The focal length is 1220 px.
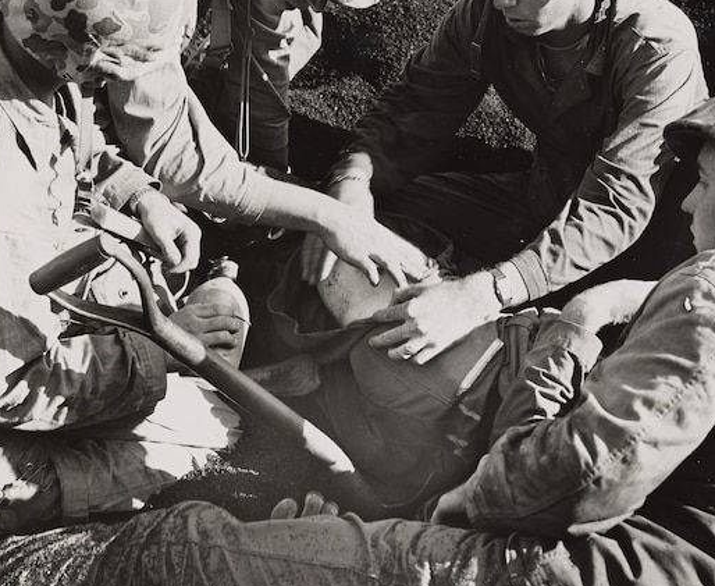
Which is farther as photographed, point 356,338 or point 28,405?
point 356,338

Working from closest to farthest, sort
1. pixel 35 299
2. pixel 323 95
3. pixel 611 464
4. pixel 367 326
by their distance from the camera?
pixel 611 464 < pixel 35 299 < pixel 367 326 < pixel 323 95

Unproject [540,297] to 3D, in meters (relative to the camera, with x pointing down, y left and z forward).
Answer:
(0.01, -0.59, 3.97)

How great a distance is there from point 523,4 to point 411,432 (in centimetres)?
143

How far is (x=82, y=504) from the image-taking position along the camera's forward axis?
11.8ft

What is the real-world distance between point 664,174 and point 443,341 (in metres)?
1.06

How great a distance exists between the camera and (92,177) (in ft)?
12.4

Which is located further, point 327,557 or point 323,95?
point 323,95

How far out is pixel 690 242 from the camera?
432cm

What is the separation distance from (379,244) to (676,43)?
3.93 feet

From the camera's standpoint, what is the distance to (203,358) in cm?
323

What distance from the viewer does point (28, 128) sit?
3.11 m

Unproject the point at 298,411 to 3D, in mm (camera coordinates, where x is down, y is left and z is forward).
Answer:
(382, 192, 3953)

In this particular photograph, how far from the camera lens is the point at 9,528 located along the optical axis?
3.53m

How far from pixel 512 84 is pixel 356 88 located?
127 centimetres

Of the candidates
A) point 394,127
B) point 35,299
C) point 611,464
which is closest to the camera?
point 611,464

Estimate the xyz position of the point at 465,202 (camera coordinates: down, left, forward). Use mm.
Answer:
(-347, -413, 4658)

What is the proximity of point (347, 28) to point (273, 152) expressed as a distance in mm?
1349

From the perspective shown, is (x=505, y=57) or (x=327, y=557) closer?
(x=327, y=557)

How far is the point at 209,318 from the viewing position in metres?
3.62

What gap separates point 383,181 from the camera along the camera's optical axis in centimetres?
455

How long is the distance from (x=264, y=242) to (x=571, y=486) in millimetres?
2261

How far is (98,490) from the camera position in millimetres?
3604
